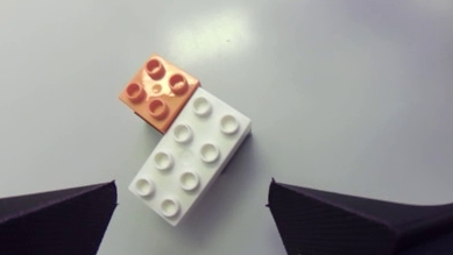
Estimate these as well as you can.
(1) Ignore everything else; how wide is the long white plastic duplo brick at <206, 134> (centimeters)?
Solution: 3.2 centimeters
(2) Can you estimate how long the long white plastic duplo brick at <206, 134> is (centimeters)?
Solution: 6.2 centimeters
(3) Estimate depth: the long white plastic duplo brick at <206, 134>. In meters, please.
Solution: 0.125 meters
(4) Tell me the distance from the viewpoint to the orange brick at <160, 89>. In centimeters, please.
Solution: 13.3 centimeters
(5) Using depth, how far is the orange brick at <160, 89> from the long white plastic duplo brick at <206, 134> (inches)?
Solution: 1.3 inches
